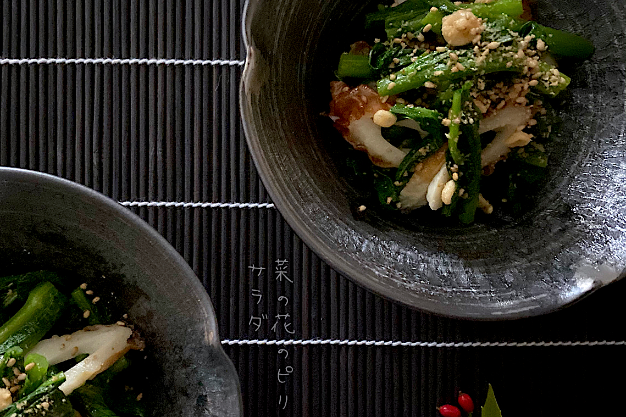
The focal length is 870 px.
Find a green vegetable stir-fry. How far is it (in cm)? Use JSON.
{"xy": [452, 96], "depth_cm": 30.2}
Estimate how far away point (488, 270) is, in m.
0.31
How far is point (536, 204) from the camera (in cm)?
32.2
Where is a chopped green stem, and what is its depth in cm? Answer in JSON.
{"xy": [446, 70], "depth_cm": 30.2}
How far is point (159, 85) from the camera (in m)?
0.36
